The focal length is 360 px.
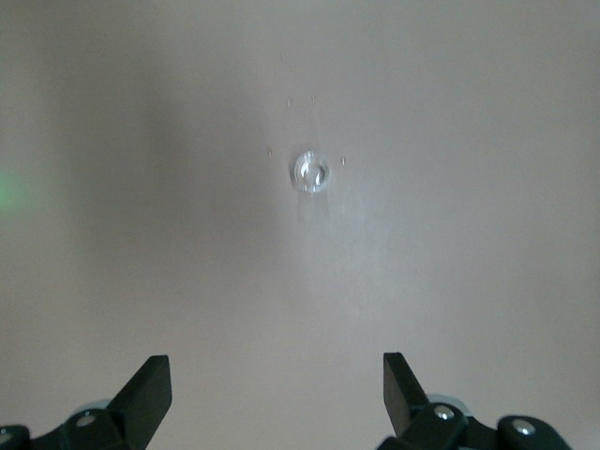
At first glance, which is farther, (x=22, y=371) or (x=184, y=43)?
(x=22, y=371)

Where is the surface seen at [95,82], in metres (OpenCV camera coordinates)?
(-0.316, -0.220, 0.548)

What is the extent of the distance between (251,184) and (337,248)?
16.4 centimetres

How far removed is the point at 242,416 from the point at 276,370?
94 mm

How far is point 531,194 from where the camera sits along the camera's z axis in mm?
541

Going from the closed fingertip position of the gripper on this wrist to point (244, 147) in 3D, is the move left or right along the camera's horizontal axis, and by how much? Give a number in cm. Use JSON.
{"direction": "left", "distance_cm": 7.7}

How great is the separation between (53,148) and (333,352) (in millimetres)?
536

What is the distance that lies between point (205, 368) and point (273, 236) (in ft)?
0.774

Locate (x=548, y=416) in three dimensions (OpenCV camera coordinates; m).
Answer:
(0.384, 0.296, 0.559)

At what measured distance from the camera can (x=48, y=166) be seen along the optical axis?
55.8cm

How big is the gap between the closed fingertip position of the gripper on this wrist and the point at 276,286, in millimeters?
399

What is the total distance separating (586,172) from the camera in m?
0.537

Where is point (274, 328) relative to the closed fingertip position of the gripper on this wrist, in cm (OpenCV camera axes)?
(-3.3, 9.9, 40.0)

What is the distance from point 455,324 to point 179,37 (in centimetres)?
60.6

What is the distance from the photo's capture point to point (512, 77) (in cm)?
53.3

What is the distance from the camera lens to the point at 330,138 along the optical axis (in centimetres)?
54.5

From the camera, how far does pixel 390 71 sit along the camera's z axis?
53.7cm

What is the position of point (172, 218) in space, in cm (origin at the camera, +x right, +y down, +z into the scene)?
(-19.9, -1.2, 55.8)

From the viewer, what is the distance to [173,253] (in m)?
0.561

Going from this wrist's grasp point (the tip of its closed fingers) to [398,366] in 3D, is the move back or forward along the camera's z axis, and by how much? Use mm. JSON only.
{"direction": "back", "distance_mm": 29}

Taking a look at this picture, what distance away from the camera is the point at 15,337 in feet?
1.884

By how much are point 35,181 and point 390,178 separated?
54.9cm

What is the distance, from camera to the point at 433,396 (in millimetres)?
561
